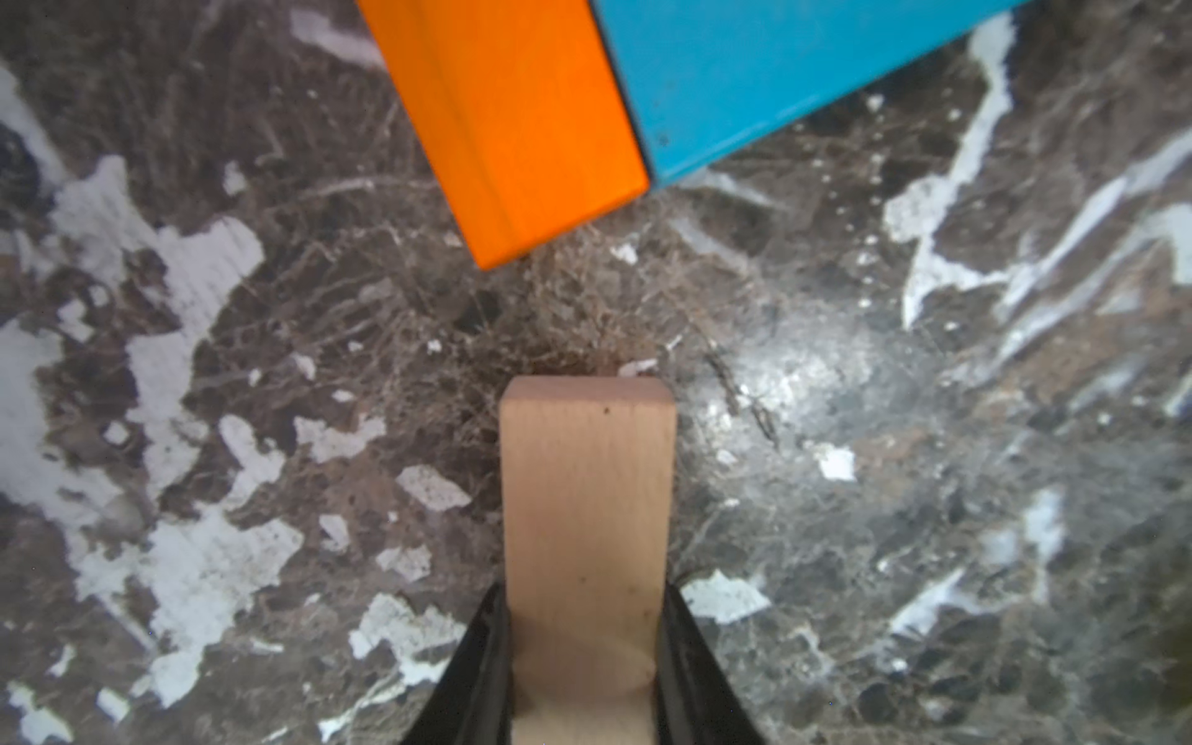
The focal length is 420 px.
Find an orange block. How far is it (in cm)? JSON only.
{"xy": [498, 68], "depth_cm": 5.5}
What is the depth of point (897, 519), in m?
0.089
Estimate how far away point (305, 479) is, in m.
0.090
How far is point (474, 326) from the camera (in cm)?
8.0
